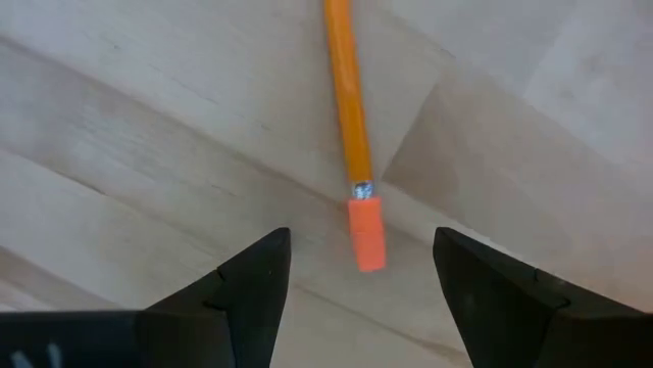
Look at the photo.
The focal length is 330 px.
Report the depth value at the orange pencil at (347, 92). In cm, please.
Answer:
10.5
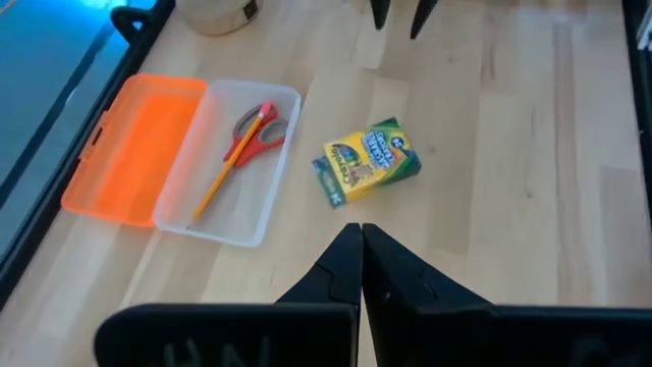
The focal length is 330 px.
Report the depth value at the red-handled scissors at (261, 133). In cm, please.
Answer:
44.5
